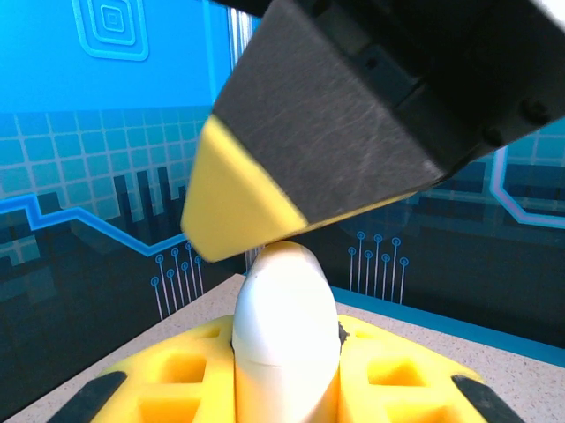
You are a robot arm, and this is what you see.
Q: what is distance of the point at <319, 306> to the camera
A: about 2.7 inches
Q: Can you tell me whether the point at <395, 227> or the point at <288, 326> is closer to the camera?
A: the point at <288, 326>
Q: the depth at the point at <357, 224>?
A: about 28.1 inches
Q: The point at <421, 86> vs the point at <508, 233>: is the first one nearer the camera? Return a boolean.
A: true
